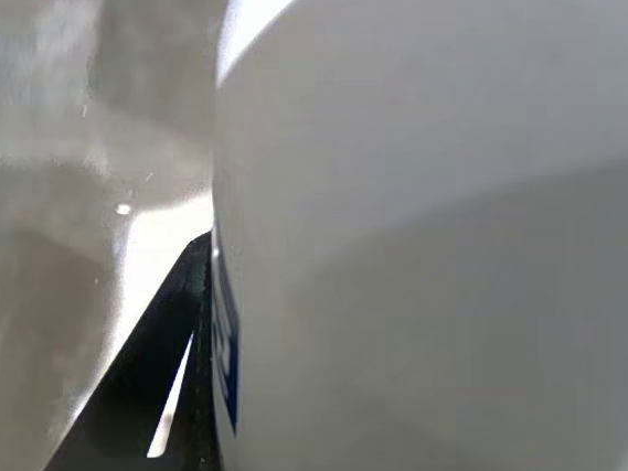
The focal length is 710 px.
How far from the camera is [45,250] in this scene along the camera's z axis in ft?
1.310

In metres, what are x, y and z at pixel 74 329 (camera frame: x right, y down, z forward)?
(-0.134, 0.053, 0.392)

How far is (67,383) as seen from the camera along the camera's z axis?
0.383 meters

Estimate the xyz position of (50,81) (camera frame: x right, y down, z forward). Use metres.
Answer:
(-0.155, -0.089, 0.421)

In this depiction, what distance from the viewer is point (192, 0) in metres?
0.458

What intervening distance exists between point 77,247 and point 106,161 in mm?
54

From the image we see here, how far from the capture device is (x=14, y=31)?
423 millimetres

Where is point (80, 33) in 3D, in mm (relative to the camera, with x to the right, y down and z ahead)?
(-140, -120, 433)

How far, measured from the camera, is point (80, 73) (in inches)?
16.81

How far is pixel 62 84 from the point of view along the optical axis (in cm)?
42.3

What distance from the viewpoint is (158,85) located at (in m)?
0.439

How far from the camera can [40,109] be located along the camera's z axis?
0.416 meters

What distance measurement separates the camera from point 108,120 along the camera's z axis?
0.425m
